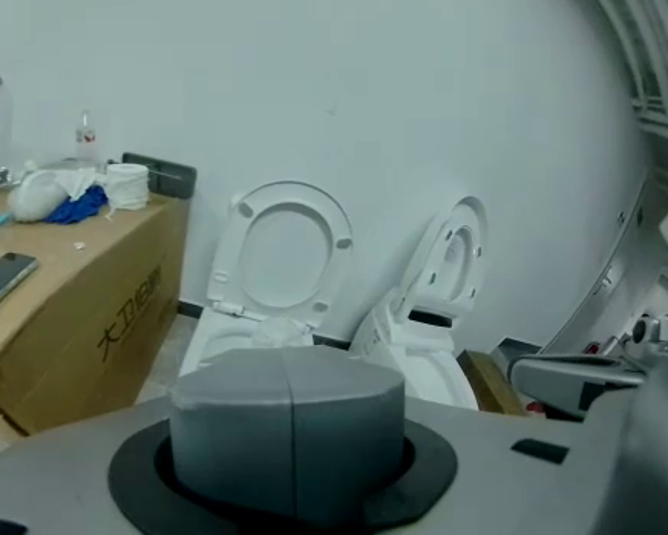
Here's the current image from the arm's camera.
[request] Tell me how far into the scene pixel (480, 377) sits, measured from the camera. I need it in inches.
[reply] 55.6 in.
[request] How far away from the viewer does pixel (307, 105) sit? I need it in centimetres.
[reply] 67.3 cm.
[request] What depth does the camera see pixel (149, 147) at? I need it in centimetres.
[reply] 58.6 cm.
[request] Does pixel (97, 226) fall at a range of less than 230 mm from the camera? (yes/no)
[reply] No.
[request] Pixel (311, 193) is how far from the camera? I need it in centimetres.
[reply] 55.2 cm.
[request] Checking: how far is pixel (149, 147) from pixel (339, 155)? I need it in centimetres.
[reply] 68.2 cm.
